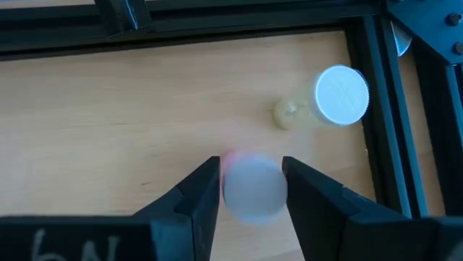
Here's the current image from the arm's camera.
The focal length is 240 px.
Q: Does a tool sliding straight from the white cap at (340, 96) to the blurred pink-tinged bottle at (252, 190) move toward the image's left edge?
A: yes
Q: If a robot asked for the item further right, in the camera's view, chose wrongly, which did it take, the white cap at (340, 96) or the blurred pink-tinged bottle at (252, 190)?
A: the blurred pink-tinged bottle
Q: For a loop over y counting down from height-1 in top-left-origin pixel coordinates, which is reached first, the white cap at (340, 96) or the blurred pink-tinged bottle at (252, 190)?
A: the blurred pink-tinged bottle
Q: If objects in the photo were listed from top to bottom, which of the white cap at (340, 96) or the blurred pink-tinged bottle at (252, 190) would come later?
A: the blurred pink-tinged bottle
